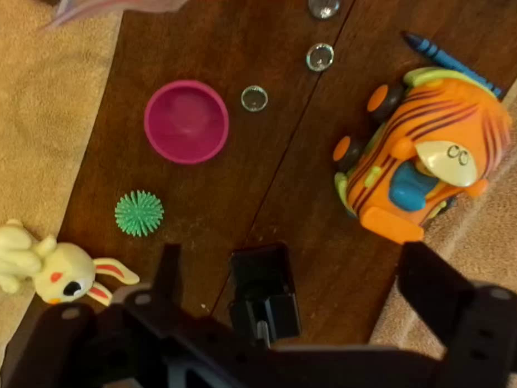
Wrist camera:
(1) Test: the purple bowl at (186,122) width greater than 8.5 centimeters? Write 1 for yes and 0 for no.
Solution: 0
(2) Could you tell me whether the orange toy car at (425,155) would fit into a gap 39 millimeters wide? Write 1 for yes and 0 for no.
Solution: 0
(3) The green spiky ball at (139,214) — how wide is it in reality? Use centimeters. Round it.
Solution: ~4 centimeters.
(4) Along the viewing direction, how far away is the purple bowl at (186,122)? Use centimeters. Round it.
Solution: ~31 centimeters.
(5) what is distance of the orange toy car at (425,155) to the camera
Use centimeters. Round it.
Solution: ~26 centimeters.
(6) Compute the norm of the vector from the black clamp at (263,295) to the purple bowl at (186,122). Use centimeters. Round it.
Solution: ~15 centimeters.
